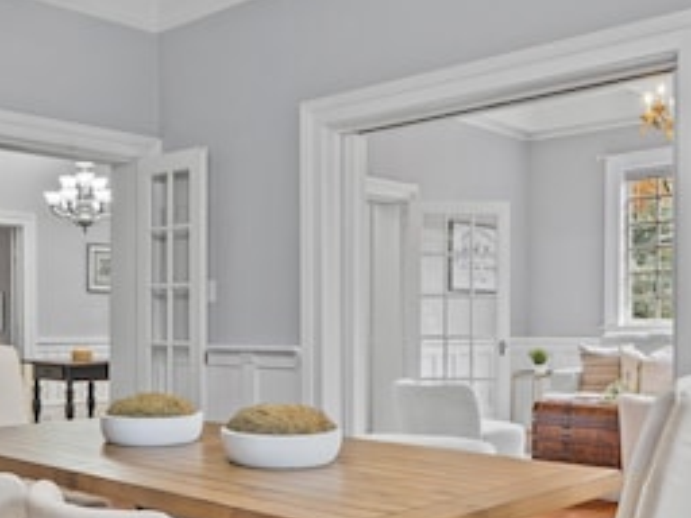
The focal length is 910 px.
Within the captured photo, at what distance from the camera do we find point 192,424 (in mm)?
2484

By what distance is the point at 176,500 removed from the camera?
173cm

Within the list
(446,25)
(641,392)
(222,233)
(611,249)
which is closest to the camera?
(446,25)

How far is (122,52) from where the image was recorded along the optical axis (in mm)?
5417

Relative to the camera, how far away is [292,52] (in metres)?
4.92

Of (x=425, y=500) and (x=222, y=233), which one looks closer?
(x=425, y=500)

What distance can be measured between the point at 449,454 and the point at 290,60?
3.07m

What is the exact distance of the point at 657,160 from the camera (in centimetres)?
801

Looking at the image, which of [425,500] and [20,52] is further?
[20,52]

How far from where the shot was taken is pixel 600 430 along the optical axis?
5991 millimetres

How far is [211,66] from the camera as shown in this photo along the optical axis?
17.4 feet

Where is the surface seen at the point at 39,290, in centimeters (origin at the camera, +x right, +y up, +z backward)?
(-305, -31, -882)

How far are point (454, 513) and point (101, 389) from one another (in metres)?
8.75

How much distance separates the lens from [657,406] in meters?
1.41

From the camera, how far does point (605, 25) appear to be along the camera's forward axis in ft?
12.5

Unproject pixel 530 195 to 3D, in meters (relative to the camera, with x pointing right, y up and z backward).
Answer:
(1.65, 0.56, -8.58)

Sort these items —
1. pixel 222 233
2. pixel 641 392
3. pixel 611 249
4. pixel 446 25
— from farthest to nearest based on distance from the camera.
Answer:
1. pixel 611 249
2. pixel 641 392
3. pixel 222 233
4. pixel 446 25

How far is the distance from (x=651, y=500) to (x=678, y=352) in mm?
2318

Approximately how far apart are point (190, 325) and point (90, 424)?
2331mm

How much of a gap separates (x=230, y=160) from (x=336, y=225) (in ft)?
2.73

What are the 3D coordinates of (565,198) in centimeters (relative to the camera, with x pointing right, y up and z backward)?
(192, 52, -841)

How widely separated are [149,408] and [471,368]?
5374 millimetres
